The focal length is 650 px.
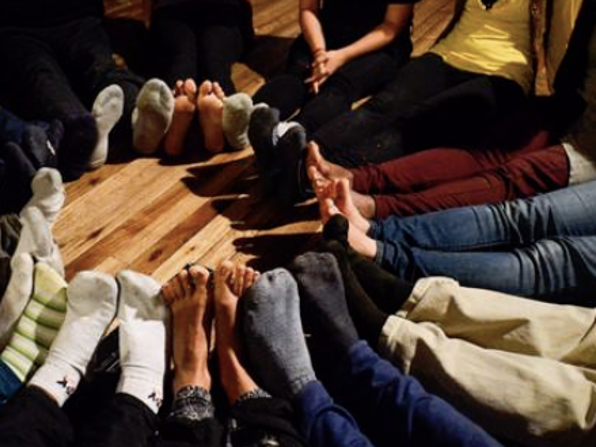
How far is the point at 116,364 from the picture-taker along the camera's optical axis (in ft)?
4.28

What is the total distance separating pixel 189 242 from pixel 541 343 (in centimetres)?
89

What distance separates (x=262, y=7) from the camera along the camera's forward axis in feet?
11.0

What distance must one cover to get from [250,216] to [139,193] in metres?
0.34

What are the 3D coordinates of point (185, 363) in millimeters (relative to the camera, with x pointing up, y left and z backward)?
(-277, 225, -1296)

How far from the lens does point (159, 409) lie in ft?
4.13

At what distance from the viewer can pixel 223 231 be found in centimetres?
178

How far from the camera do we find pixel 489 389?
118cm

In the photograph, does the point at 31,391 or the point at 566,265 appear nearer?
the point at 31,391

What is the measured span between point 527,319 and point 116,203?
3.73 ft

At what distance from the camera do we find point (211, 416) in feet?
3.91

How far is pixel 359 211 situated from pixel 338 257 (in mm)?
252

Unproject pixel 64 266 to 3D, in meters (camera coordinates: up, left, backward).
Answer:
(-0.11, 0.59, -1.61)

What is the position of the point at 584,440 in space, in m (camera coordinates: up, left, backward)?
(-0.36, -0.48, -1.16)

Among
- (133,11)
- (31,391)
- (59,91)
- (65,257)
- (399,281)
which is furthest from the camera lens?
(133,11)

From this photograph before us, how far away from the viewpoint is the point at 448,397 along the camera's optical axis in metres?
1.22

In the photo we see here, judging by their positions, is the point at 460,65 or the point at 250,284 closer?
the point at 250,284

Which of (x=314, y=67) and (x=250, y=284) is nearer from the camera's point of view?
(x=250, y=284)

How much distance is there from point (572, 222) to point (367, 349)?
615mm

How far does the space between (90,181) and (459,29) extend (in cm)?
128

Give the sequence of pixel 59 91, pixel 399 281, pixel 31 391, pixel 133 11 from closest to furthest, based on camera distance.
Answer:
pixel 31 391
pixel 399 281
pixel 59 91
pixel 133 11

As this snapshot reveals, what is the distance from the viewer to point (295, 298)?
4.44 feet

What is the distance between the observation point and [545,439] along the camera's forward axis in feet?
3.86
